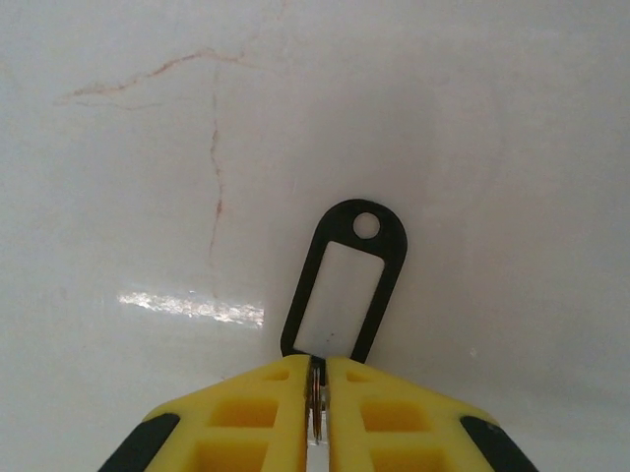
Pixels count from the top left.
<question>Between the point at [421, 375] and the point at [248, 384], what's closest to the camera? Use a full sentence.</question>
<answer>Between the point at [421, 375] and the point at [248, 384], the one more in the foreground is the point at [248, 384].</answer>
